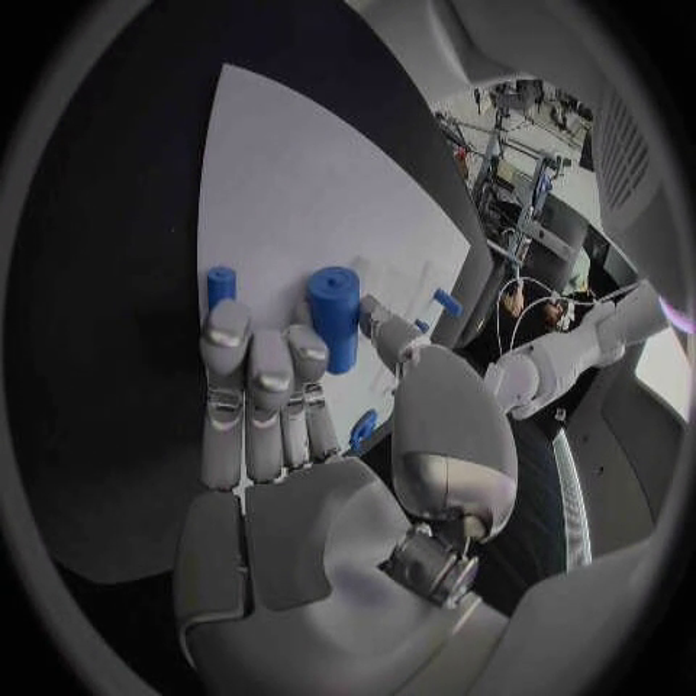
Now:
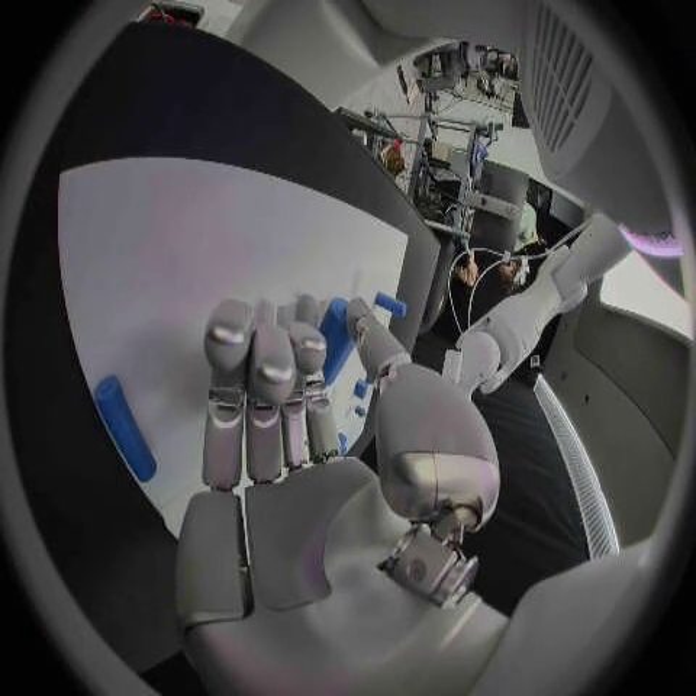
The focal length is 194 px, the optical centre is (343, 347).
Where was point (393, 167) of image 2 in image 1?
[462, 173]
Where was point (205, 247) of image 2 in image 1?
[326, 188]
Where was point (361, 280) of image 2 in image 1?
[429, 270]
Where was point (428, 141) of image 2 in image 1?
[495, 158]
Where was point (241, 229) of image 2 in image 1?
[355, 187]
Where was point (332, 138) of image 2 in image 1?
[430, 138]
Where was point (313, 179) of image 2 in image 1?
[412, 167]
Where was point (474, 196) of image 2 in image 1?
[533, 226]
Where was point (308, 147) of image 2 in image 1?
[412, 139]
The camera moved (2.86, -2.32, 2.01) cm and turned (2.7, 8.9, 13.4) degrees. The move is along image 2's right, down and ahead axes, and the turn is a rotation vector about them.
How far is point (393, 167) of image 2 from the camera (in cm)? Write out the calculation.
In image 1: (462, 173)
Lens distortion: too large to triangulate
Depth by eye ≈ 112.1 cm
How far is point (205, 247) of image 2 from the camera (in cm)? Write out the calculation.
In image 1: (326, 188)
Lens distortion: too large to triangulate
Depth by eye ≈ 7.9 cm
